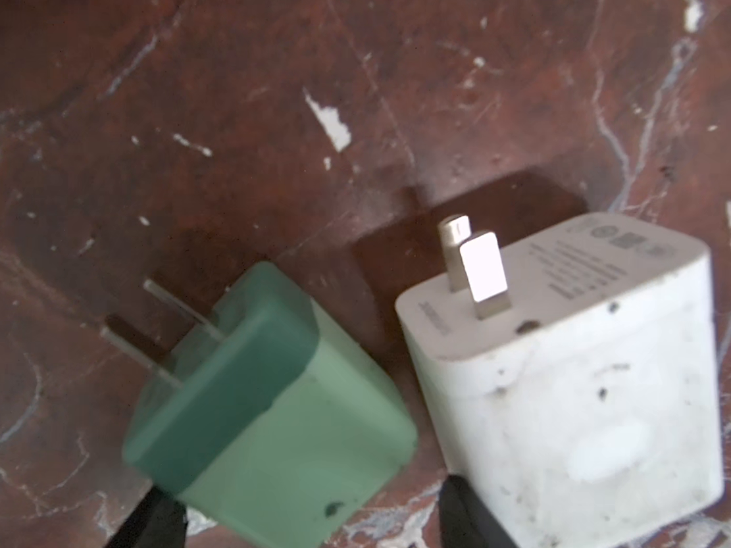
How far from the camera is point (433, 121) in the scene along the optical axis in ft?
0.316

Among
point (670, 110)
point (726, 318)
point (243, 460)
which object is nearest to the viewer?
point (243, 460)

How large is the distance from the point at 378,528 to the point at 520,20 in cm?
12.6

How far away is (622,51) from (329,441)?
9.9 centimetres

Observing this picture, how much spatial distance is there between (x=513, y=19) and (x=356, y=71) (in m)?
0.034

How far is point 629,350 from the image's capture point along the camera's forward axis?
86 millimetres

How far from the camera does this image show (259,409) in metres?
0.079

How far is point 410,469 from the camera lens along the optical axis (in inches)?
5.00

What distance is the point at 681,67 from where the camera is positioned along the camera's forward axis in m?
0.106

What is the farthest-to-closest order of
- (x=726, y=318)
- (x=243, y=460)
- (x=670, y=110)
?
(x=726, y=318) → (x=670, y=110) → (x=243, y=460)

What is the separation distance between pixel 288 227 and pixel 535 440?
63mm

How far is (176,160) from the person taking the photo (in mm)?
87

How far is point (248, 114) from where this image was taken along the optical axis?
8.7 cm

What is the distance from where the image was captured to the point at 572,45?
9.8cm

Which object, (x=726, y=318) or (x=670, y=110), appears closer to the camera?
(x=670, y=110)

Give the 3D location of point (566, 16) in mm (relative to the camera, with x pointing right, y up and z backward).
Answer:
(41, 51, -96)

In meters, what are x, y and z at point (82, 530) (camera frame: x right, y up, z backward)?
(-0.074, -0.062, -0.110)

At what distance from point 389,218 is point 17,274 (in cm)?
8.1

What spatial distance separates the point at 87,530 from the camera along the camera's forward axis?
11.1cm

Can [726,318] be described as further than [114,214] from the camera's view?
Yes

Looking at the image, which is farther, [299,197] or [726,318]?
[726,318]

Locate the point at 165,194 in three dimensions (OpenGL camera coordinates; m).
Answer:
(-0.042, 0.016, -0.088)

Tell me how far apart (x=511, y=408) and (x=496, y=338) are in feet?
0.042
